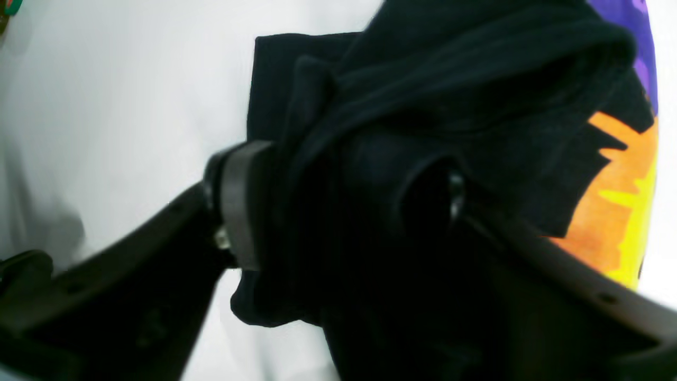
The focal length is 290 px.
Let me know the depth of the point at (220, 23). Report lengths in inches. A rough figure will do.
9 in

